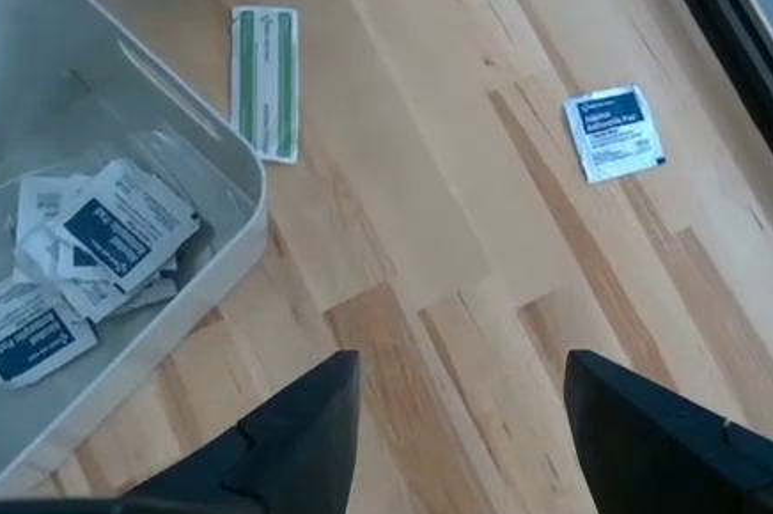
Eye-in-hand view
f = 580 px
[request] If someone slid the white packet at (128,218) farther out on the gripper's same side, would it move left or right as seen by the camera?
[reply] Left
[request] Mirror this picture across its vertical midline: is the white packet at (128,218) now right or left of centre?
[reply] Right
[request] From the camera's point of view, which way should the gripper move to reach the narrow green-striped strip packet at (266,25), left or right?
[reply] Left
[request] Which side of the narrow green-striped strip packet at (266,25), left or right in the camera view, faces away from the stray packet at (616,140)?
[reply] Left
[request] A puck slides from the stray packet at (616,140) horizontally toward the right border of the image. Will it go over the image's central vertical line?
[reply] No
